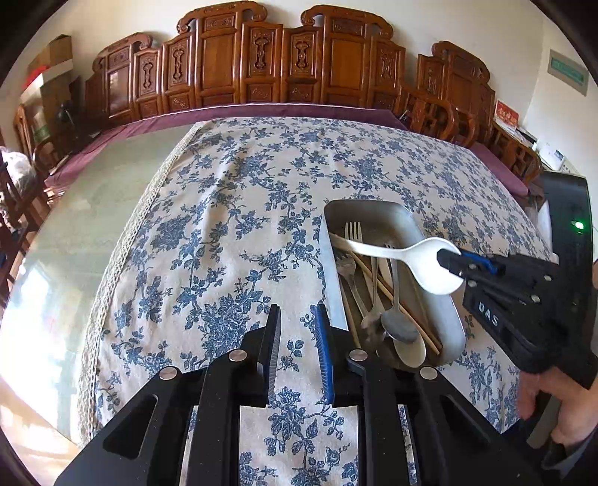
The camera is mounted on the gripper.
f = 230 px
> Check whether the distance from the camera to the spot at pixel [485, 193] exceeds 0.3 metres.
yes
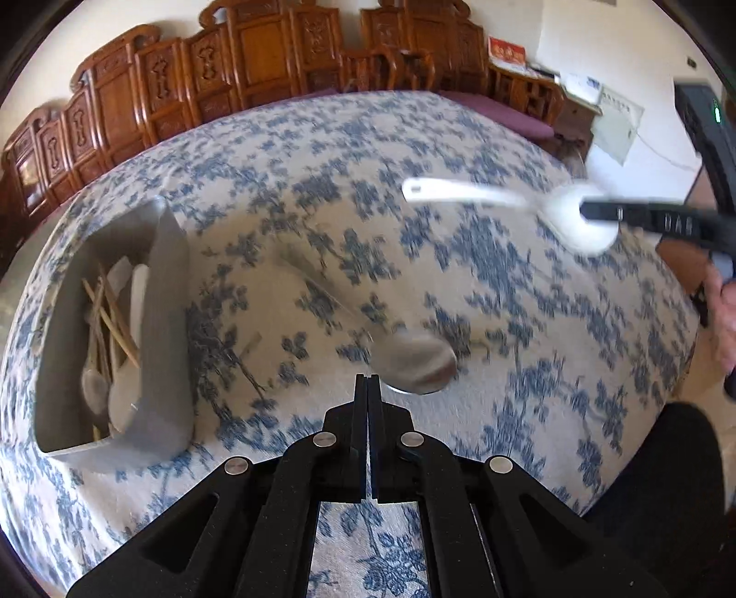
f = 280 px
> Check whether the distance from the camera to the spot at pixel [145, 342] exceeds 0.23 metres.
no
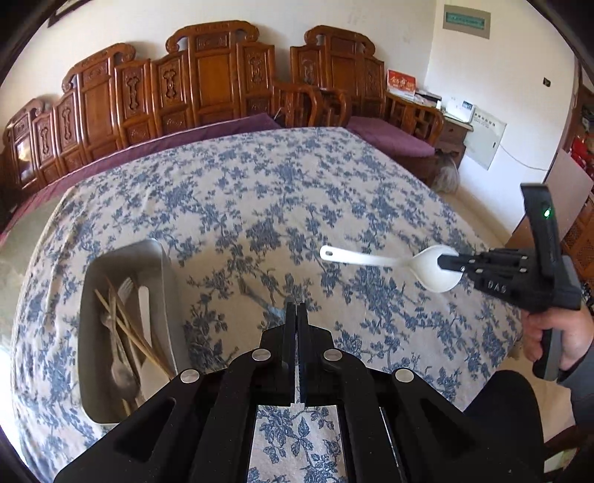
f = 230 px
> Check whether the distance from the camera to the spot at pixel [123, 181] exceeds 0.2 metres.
yes
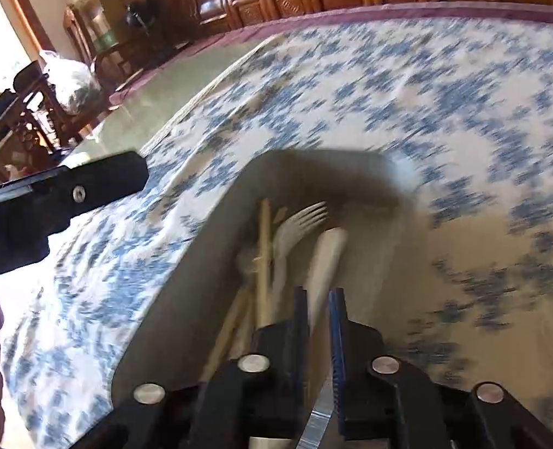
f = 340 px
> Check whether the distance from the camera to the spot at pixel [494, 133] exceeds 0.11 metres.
yes
